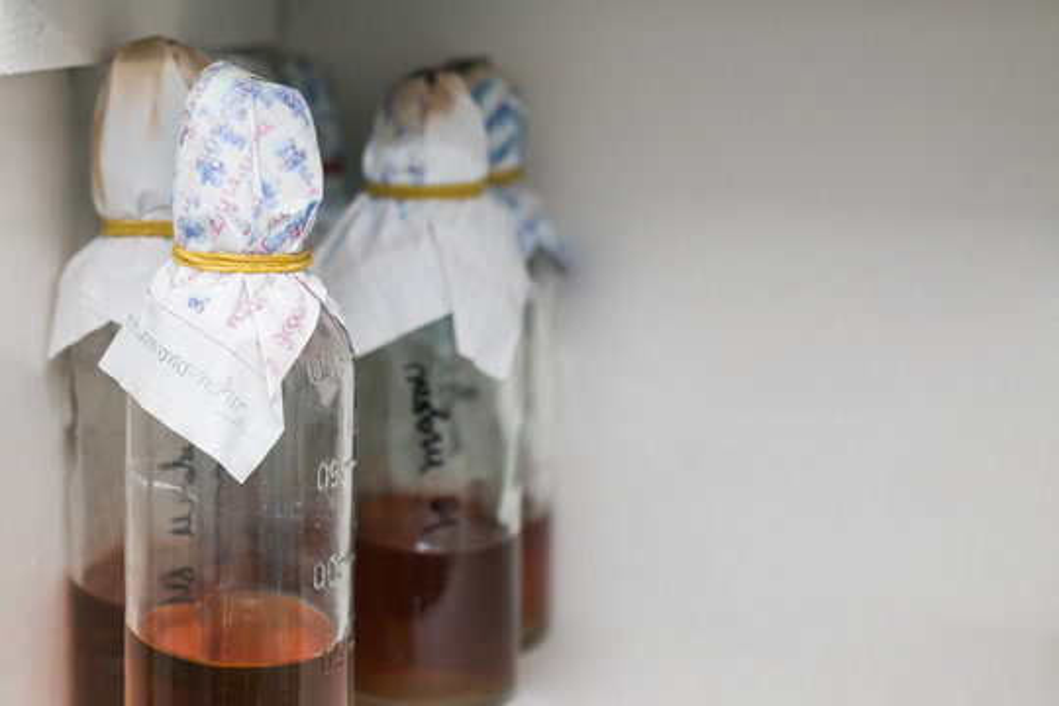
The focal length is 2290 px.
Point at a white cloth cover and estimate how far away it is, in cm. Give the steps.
Position in the image: (226, 314)
Opposite edges: (206, 452), (257, 79)
Size in the image = √((257 − 206)² + (452 − 79)²) = 376 px
Real size ≈ 9.3 cm
Distance from the camera = focal length × real size / size in the image = 2290 × 9.3 / 376 = 56.6 cm
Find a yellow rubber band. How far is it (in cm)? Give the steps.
Position in the image: (242, 261)
Opposite edges: (173, 259), (310, 263)
Size in the image = √((310 − 173)² + (263 − 259)²) = 137 px
Real size ≈ 3.4 cm
Distance from the camera = focal length × real size / size in the image = 2290 × 3.4 / 137 = 56.8 cm
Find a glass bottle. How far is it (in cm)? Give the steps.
Position in the image: (538, 448)
Opposite edges: (534, 644), (542, 252)
Size in the image = √((542 − 534)² + (644 − 252)²) = 392 px
Real size ≈ 13.1 cm
Distance from the camera = focal length × real size / size in the image = 2290 × 13.1 / 392 = 76.5 cm
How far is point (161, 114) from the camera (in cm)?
61.1
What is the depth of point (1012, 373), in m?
0.739
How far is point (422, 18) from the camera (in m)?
0.768
